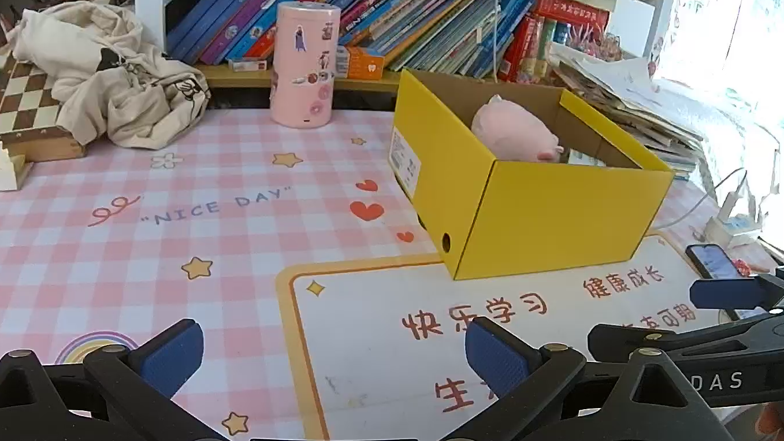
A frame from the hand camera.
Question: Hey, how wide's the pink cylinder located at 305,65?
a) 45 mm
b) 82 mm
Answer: b) 82 mm

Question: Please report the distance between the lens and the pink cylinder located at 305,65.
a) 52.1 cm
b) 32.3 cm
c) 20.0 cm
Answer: a) 52.1 cm

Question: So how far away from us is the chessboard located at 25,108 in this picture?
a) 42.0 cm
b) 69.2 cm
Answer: a) 42.0 cm

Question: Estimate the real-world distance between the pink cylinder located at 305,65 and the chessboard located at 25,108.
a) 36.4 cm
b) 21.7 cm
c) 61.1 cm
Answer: a) 36.4 cm

